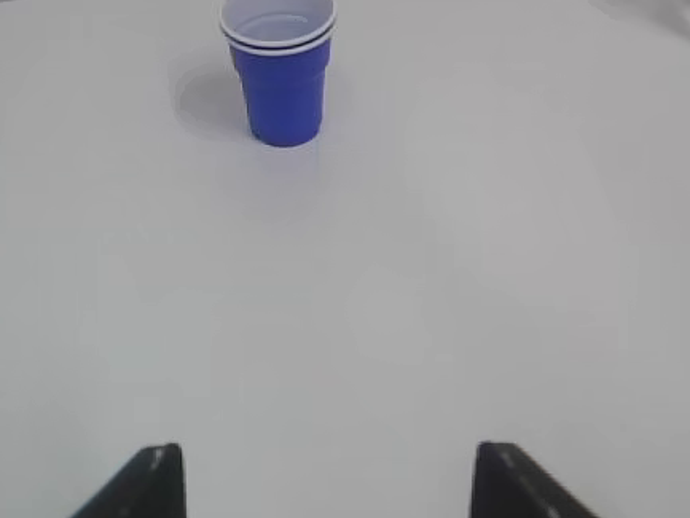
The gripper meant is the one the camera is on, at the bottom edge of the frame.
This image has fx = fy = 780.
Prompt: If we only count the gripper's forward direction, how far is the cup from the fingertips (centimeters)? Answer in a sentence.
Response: The forward offset of the cup from the gripper's fingertips along the gripper's axis is 38.6 centimetres.

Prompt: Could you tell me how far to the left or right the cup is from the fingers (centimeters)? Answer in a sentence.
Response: The arm's lateral step to align the jaws with the cup is 2.4 centimetres left.

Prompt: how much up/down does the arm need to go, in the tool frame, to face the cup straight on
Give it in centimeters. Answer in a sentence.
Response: The up/down move of the end effector in its own frame that lines it up with the cup is 3.4 centimetres up.

